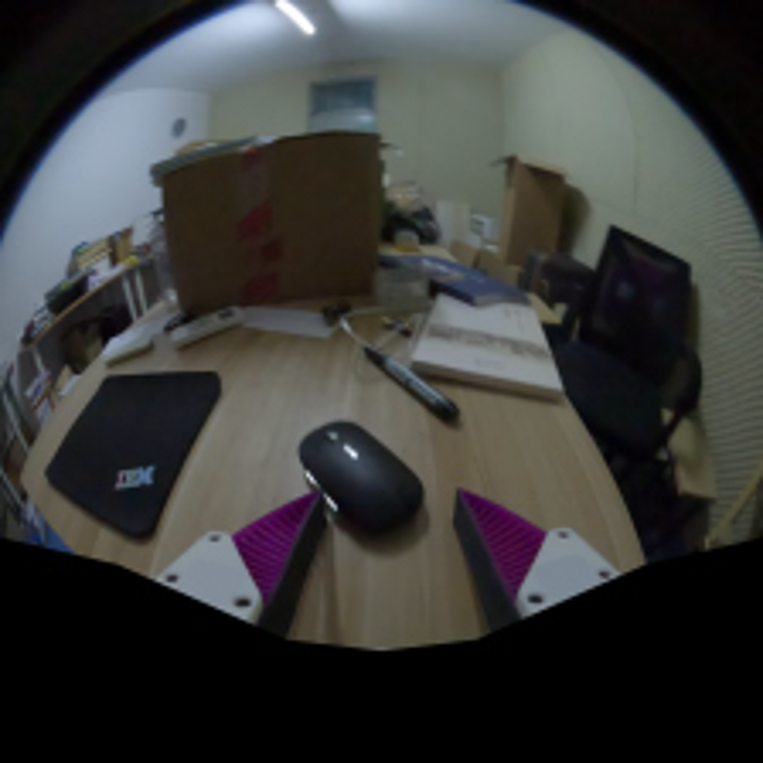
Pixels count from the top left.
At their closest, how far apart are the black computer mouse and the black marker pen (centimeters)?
7.8 cm
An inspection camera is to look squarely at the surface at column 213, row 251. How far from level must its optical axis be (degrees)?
1°
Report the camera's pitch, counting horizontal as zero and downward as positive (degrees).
36°
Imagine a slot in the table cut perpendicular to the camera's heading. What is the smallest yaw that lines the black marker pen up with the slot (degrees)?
55°
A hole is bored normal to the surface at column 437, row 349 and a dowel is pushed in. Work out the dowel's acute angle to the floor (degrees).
88°
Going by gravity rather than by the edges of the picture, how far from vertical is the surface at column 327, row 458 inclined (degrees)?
67°
